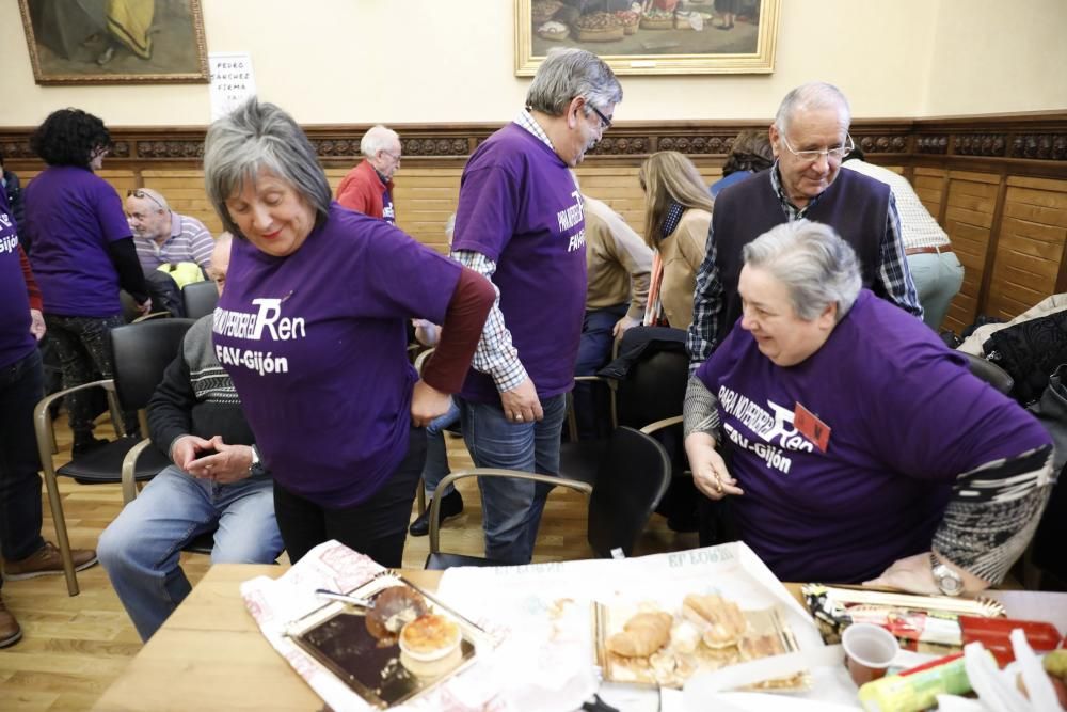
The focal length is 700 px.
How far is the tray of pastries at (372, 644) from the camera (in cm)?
114.6
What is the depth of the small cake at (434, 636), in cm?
111.4
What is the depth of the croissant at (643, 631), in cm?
114.1
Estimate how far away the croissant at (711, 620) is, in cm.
117.7
